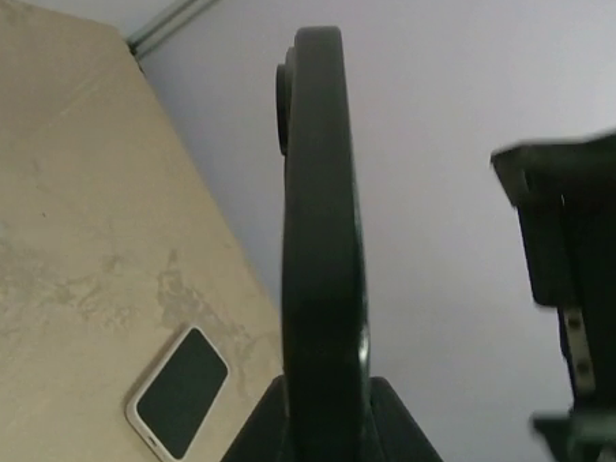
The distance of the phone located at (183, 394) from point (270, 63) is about 509 mm.
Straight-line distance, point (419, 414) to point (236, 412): 378 mm.
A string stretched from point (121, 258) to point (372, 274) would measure 403 mm.
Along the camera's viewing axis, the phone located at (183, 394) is 540 mm out.
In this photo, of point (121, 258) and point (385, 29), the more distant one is point (385, 29).
